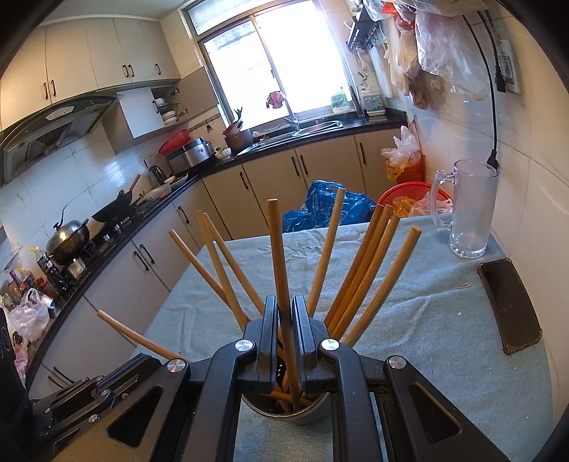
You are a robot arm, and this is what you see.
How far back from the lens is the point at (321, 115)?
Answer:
~154.4 centimetres.
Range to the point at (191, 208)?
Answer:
~136.0 centimetres.
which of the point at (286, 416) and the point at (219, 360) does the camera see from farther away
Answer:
The point at (286, 416).
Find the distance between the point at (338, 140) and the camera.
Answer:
~112.3 centimetres.
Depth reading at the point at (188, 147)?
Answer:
~133.7 centimetres.
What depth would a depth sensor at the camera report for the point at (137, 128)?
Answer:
~113.9 centimetres.
